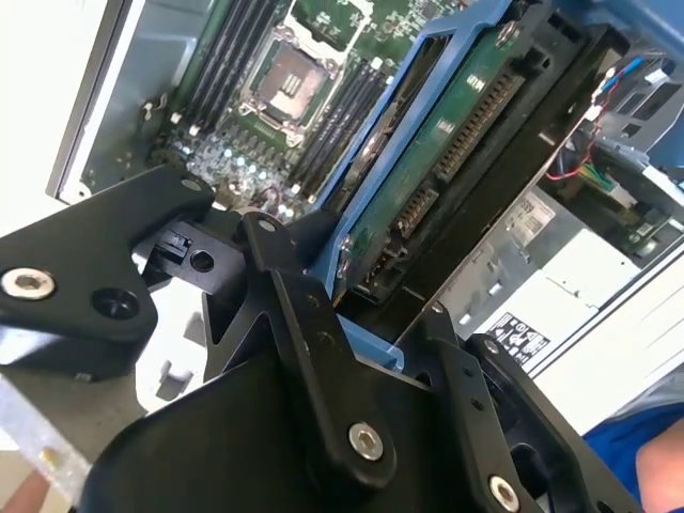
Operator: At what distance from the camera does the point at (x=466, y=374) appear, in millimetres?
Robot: 99 millimetres.
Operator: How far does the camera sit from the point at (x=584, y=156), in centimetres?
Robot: 37.4 centimetres.
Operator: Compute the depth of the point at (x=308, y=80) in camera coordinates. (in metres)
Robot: 0.412 metres.
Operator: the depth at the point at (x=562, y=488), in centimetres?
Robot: 8.9 centimetres.
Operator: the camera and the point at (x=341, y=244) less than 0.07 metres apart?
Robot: No.
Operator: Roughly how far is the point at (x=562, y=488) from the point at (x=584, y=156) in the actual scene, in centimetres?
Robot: 35.9 centimetres.
